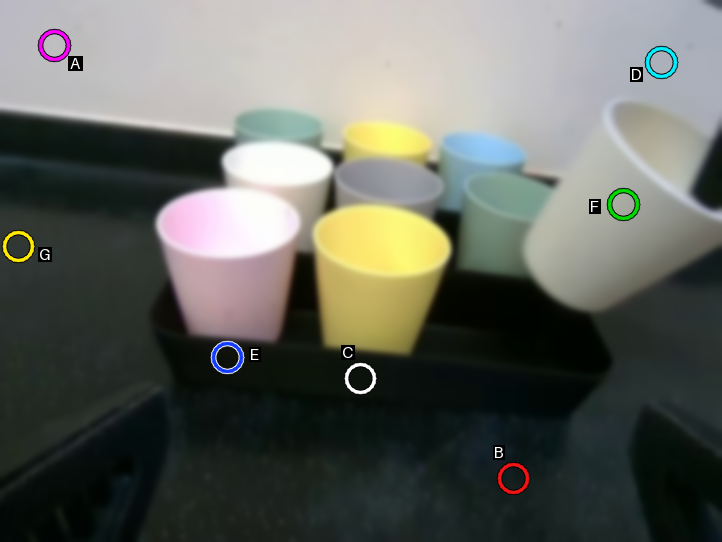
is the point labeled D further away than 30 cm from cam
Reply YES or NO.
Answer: YES.
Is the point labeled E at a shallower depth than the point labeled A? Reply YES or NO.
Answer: YES.
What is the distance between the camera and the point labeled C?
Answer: 27.6 cm.
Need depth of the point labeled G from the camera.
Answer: 38.4 cm.
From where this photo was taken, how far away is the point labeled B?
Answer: 25.4 cm.
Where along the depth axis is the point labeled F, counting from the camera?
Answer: 18.8 cm.
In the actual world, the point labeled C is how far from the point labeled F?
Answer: 16.1 cm.
